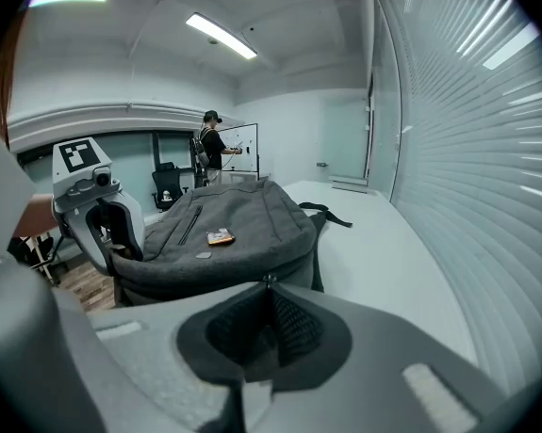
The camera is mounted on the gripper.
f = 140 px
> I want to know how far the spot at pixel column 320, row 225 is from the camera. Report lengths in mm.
356
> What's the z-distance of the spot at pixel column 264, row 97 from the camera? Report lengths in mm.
2720
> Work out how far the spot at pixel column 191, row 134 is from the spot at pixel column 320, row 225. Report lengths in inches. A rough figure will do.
149
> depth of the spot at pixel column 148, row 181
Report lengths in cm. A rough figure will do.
226
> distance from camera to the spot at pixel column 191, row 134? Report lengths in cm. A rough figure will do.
286
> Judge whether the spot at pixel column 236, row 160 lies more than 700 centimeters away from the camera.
No
